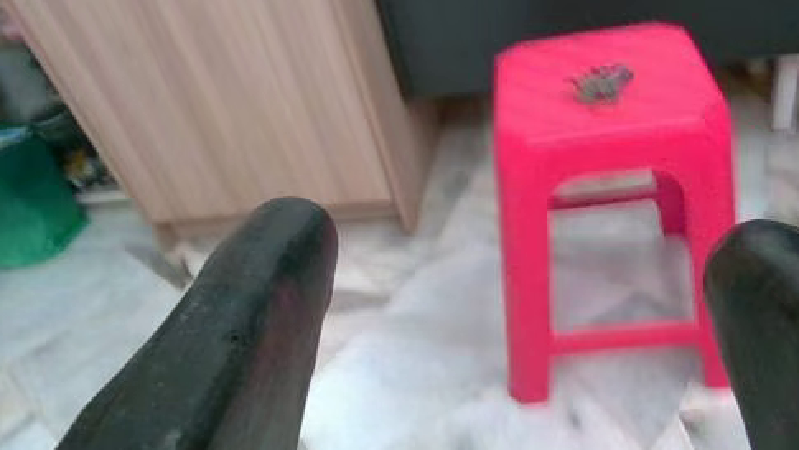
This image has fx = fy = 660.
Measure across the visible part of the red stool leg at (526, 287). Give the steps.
Real size ≈ 5.9 cm
Edge pixels: (505, 288), (549, 287)
Size in pixels = √((549 - 505)² + (288 - 287)²) = 44 px
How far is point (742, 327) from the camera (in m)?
0.093
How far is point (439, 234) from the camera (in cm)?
132.5
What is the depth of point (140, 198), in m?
1.355
